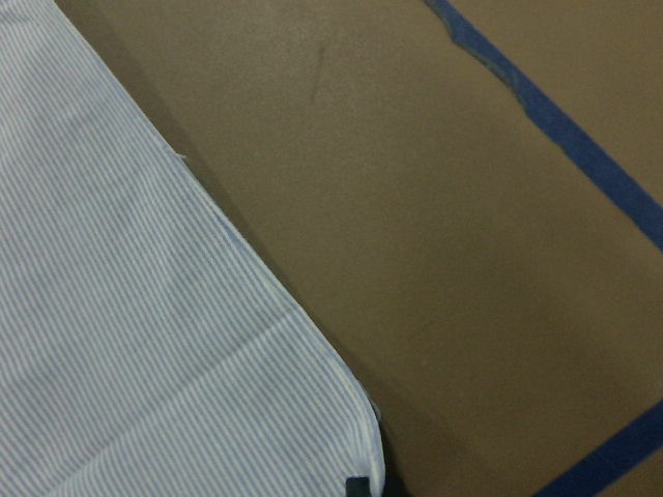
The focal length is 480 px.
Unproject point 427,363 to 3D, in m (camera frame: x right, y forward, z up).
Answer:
(0.032, 0.163, -0.040)

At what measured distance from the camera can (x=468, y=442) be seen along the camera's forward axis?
156 mm

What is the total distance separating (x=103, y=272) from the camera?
0.636 feet

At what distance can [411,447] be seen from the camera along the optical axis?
0.522 ft

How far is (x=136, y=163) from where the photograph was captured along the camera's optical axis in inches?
7.93

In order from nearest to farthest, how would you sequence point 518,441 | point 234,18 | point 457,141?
point 518,441 → point 457,141 → point 234,18

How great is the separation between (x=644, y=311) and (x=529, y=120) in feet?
0.244

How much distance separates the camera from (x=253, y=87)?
0.198 metres

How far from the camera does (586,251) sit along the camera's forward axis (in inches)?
6.27

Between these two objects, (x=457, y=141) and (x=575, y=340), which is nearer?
(x=575, y=340)

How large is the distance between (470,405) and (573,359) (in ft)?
0.118

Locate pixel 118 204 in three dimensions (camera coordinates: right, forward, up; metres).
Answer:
(-0.089, 0.200, 0.018)

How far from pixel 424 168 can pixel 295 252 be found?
57 millimetres

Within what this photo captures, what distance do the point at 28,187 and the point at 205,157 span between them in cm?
8.3

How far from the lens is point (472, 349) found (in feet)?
0.528

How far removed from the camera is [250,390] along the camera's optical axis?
0.558 ft

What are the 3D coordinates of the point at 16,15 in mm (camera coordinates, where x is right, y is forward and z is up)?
(-156, 234, 114)

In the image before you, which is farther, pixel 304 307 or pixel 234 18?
pixel 234 18

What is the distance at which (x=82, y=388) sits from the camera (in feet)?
0.602

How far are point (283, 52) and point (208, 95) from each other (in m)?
0.036

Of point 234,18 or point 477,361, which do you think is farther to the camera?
point 234,18

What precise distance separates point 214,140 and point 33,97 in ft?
0.313

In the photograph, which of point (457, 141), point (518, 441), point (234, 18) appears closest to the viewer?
point (518, 441)
